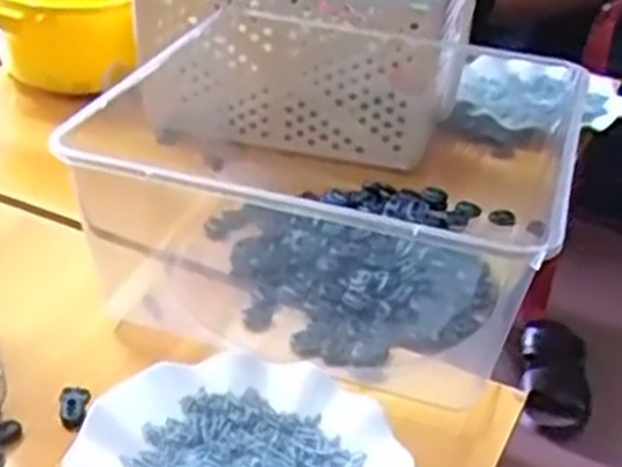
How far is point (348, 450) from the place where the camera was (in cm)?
51.6

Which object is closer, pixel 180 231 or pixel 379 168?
pixel 180 231

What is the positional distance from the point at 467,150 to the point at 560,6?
0.628 meters

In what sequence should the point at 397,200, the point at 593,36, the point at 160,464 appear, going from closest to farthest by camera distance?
the point at 160,464, the point at 397,200, the point at 593,36

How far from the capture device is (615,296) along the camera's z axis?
5.087 feet

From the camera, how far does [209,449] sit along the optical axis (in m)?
0.515

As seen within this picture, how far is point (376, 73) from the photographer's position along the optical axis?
79.1 cm

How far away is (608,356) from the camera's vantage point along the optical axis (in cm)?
149.1

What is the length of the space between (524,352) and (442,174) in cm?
52.7

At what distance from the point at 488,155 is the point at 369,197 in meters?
0.193

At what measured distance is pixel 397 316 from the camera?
635 millimetres

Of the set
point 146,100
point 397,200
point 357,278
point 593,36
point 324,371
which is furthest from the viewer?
point 593,36

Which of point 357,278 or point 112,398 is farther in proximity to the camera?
point 357,278

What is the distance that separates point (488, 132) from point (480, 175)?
50mm

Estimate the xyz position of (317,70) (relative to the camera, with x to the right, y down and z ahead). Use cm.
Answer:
(0.5, -14.2, 80.5)

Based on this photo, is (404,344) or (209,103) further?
(209,103)

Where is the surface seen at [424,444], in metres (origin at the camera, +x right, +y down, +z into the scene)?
(0.068, 0.127, 0.543)

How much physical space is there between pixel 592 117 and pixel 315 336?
0.486 m

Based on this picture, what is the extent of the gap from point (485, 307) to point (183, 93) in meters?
0.351

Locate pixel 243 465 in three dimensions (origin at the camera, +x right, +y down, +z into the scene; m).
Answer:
(-0.038, 0.132, 0.508)

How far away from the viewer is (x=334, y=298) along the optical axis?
648 millimetres

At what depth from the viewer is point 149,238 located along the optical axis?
2.362ft

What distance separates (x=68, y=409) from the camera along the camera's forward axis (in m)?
0.542
